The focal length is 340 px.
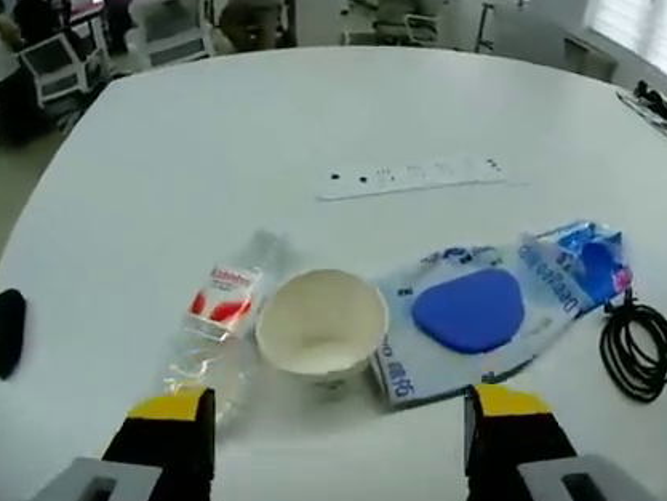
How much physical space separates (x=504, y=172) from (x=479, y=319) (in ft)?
0.86

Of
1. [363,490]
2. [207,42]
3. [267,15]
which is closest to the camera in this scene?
[363,490]

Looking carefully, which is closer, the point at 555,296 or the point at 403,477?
the point at 403,477

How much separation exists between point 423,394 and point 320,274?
4.61 inches

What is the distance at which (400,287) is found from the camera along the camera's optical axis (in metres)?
0.29

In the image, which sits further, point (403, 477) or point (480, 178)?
point (480, 178)

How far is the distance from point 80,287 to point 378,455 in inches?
12.76

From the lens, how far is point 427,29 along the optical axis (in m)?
2.31

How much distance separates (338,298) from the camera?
0.20 m

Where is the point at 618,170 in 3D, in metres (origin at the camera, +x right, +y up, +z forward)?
(0.557, 0.152, 0.473)

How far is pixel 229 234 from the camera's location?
33.6 centimetres

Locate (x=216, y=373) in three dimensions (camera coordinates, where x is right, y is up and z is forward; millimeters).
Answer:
(-75, -79, 197)

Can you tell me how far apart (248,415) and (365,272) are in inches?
6.35

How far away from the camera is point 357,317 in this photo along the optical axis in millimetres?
201

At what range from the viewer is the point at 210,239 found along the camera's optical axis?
0.33m

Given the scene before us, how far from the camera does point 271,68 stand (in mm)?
662

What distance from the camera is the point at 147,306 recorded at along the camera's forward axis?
0.28 meters

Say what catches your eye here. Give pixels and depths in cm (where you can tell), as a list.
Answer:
- white paper cup (322, 324): 20.5 cm
- clear plastic bottle (219, 324)
- black cable coil (637, 344)
- white table (296, 116): 50.3 cm
- blue packet (581, 260): 30.5 cm
- white power strip (416, 176): 40.6 cm
